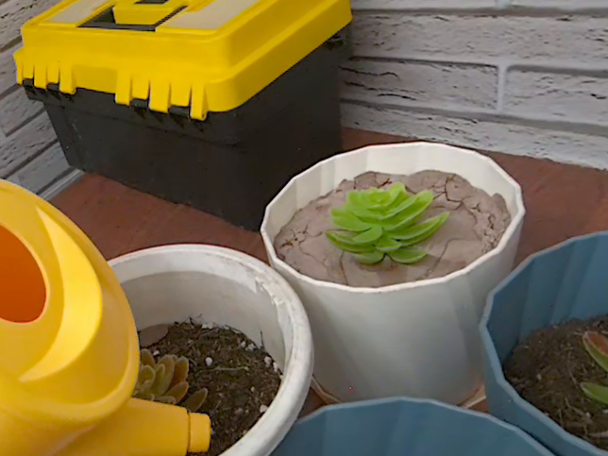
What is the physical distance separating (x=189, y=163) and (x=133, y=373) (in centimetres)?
43.3

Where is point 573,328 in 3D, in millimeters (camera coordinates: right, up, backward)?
(122, -48, -359)

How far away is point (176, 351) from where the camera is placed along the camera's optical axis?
373 millimetres

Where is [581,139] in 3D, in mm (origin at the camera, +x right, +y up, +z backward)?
(223, 67, -659)

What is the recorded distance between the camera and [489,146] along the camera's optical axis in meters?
0.700

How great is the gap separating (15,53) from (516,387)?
2.142ft

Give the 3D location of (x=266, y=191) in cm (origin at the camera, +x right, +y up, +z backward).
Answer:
(-4.2, 3.2, -62.8)

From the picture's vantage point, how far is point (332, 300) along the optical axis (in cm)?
36.4

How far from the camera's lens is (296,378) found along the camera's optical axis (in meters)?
0.280

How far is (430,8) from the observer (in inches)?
25.97

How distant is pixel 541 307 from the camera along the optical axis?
36.5 centimetres

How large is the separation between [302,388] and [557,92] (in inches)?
17.91

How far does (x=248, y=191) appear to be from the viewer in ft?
2.011

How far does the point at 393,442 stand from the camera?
0.301 m

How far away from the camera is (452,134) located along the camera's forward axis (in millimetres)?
712
